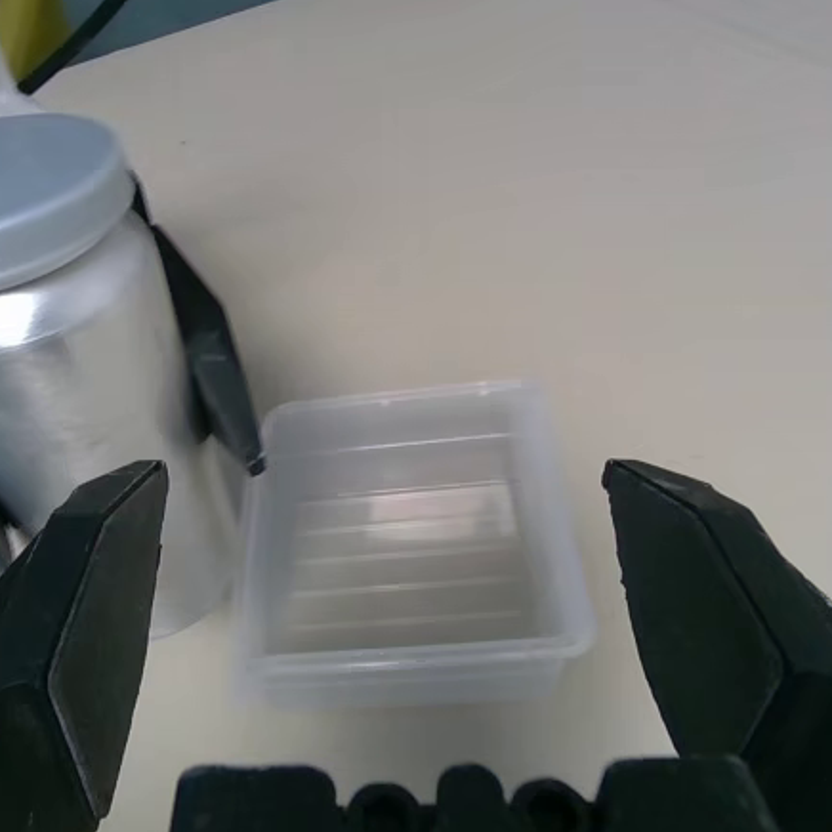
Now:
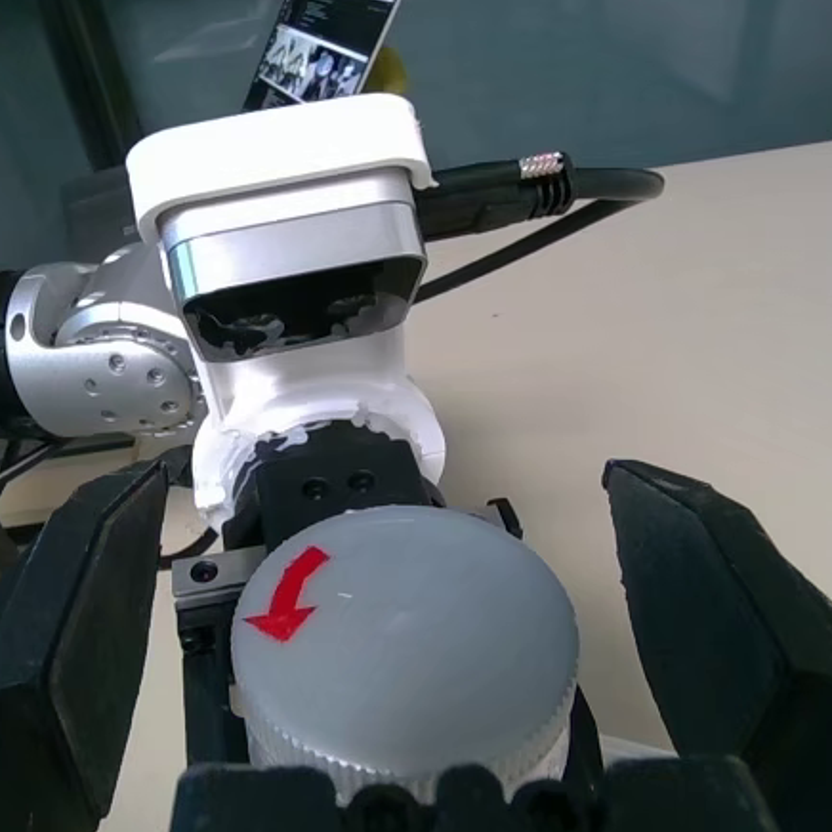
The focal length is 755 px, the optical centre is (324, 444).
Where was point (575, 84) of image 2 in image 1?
out of view
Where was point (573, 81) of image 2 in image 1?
out of view
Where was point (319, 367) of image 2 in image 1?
out of view
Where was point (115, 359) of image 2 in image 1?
out of view
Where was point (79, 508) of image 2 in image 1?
on the gripper
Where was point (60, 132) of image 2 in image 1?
out of view
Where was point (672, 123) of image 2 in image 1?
out of view
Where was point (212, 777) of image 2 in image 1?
on the gripper
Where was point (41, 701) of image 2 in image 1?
on the gripper
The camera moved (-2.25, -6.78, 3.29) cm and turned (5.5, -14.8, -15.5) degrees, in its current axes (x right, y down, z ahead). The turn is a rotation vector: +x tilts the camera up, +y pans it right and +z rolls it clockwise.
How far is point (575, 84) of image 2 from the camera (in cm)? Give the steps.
Match in image 1: out of view, so can't triangulate
Depth by eye ≈ 120.7 cm
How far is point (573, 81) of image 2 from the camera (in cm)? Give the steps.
Match in image 1: out of view, so can't triangulate
Depth by eye ≈ 120.1 cm
